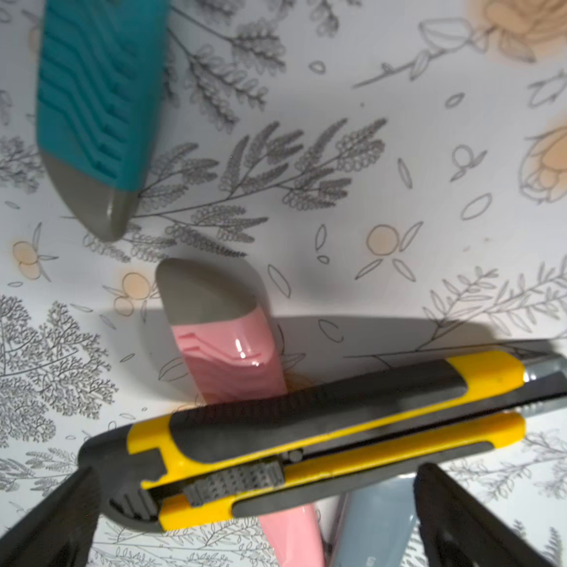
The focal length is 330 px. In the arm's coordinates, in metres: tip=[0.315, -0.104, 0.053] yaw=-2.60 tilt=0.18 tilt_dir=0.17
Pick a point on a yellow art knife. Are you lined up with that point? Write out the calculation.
Yellow art knife: at (328, 433)
Going straight down, the gripper lands at: (256, 461)
Gap right in the image ~ 0.021 m
Gap up in the image ~ 0.010 m
Image right, in the arm's axes = (cos(yaw), sin(yaw)) = (cos(-2.60), sin(-2.60)) = (-0.857, -0.516)
Image up, in the arm's axes = (-sin(yaw), cos(yaw)) = (0.516, -0.857)
Move = gap right * image right + gap up * image up = 0.021 * (-0.857, -0.516) + 0.010 * (0.516, -0.857) = (-0.013, -0.019) m
Goal = tip + move = (0.315, -0.104) + (-0.013, -0.019) = (0.302, -0.123) m
Distance to move = sqrt((-0.013)**2 + (-0.019)**2) = 0.023 m
Lined up (within 0.02 m)? 0.023 >= 0.02, so no
